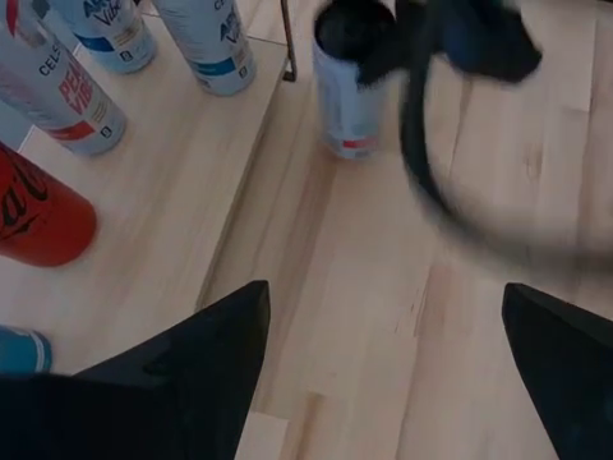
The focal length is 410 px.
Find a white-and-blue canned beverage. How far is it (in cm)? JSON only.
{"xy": [202, 21], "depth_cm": 30.1}
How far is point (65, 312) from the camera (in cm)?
32.1
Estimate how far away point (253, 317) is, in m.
0.085
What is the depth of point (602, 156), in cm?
43.4
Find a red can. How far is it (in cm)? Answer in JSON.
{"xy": [21, 216], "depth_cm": 26.2}
